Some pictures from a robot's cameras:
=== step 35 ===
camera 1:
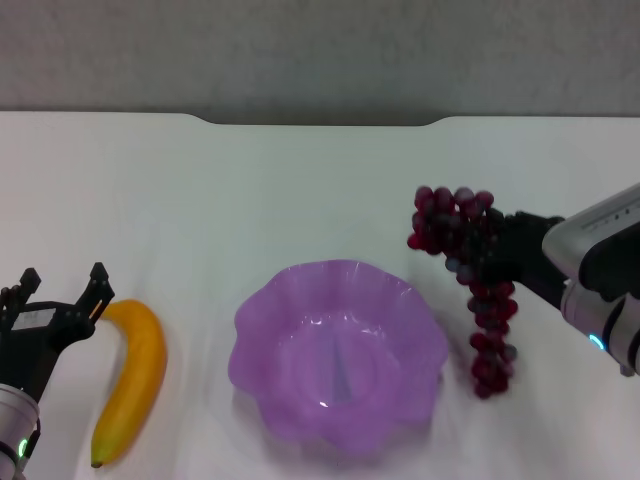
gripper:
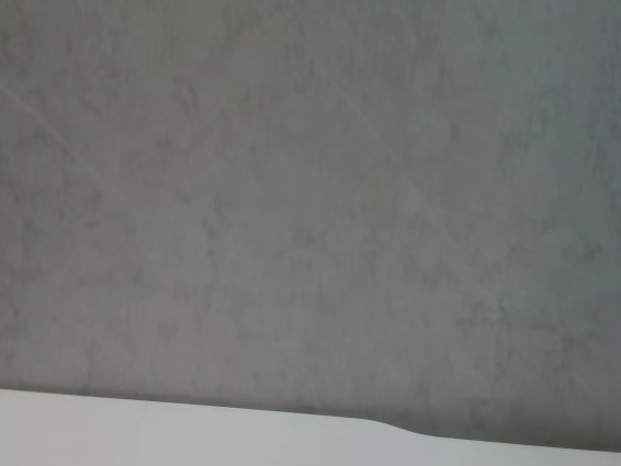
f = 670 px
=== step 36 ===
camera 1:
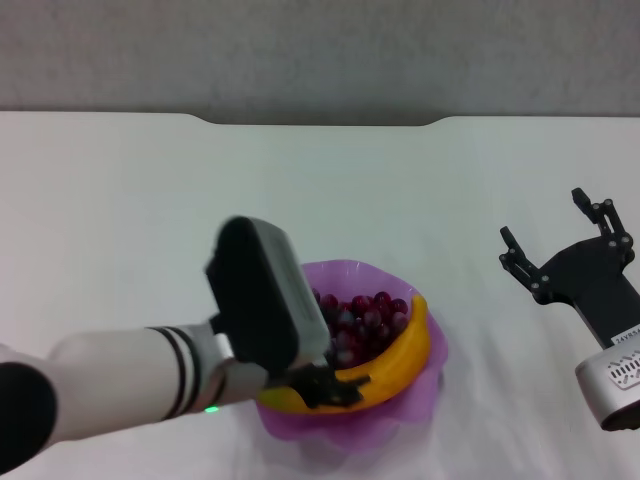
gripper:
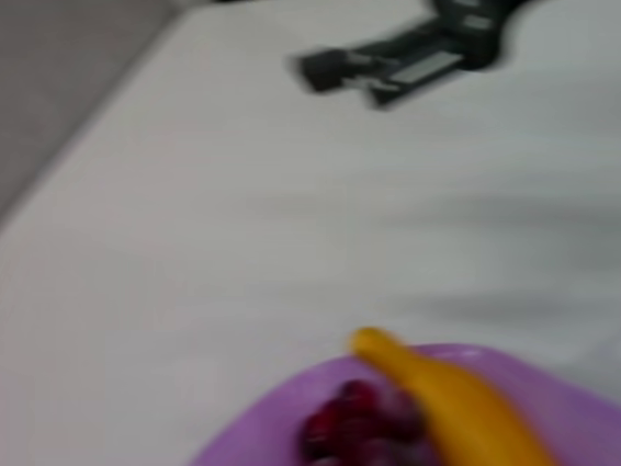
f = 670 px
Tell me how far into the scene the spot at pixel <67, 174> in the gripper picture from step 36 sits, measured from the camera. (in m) 0.597 meters
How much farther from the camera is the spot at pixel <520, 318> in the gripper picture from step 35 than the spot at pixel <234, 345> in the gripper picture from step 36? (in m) 0.222 meters
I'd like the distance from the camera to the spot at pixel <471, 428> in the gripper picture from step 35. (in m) 0.620 meters
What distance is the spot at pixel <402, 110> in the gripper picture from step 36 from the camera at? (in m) 0.493 meters
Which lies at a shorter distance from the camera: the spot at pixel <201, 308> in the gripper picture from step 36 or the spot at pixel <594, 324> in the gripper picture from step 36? the spot at pixel <594, 324> in the gripper picture from step 36
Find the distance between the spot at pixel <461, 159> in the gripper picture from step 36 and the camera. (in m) 0.432 meters
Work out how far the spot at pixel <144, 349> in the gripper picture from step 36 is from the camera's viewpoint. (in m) 0.407 meters
